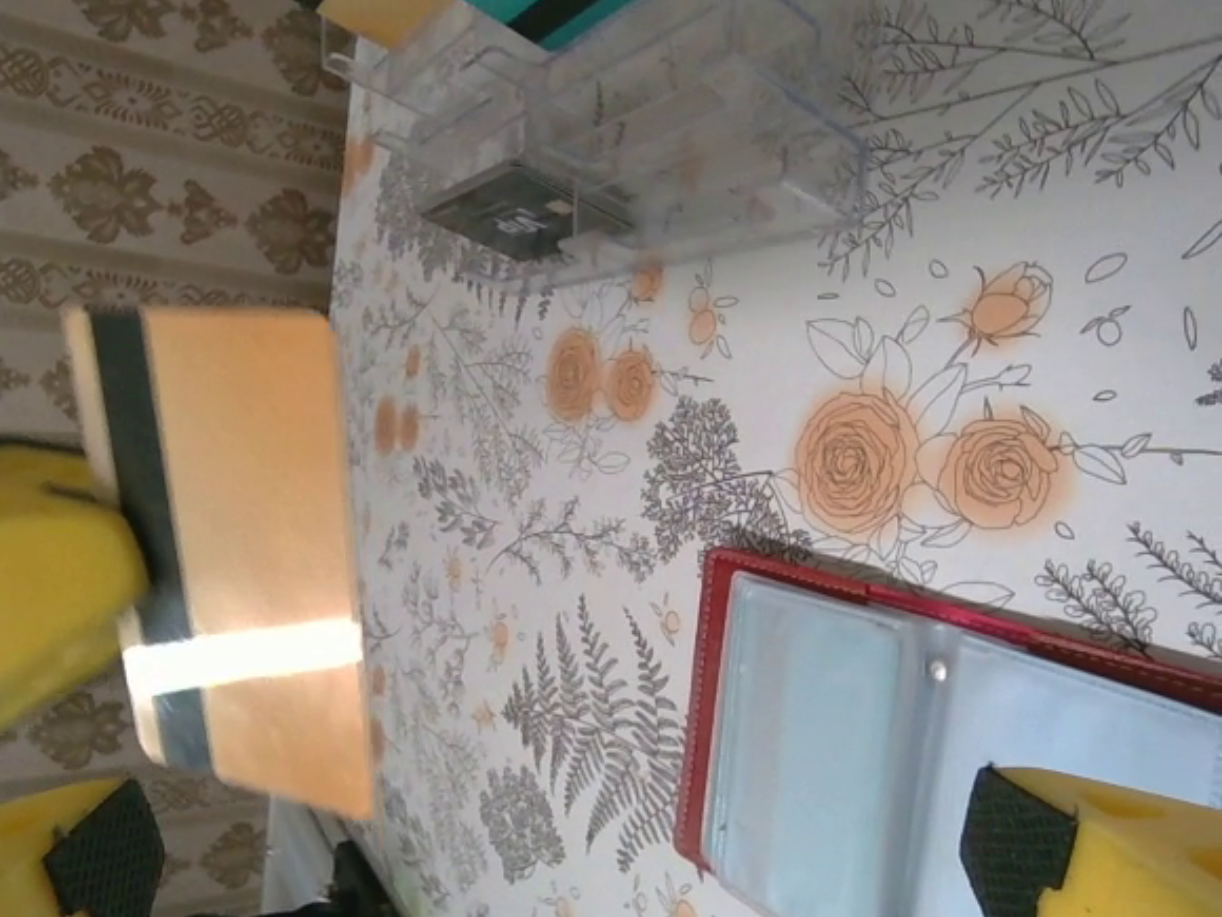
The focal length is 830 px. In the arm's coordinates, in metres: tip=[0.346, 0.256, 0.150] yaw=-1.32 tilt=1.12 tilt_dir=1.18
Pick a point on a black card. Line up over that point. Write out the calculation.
Black card: at (517, 205)
Going straight down, the gripper lands at: (1127, 714)
Gap right in the picture ≈ -0.177 m
Gap up in the picture ≈ 0.175 m
Picture right, in the arm's axes = (cos(yaw), sin(yaw)) = (cos(-1.32), sin(-1.32)) = (0.248, -0.969)
Picture up, in the arm's axes = (-sin(yaw), cos(yaw)) = (0.969, 0.248)
Move = gap right × picture right + gap up × picture up = -0.177 × (0.248, -0.969) + 0.175 × (0.969, 0.248) = (0.126, 0.215) m
Target = tip + move = (0.346, 0.256) + (0.126, 0.215) = (0.472, 0.471) m
Distance to move = √(0.126² + 0.215²) = 0.249 m
Lined up before moving (within 0.02 m)? 0.249 ≥ 0.02, so no
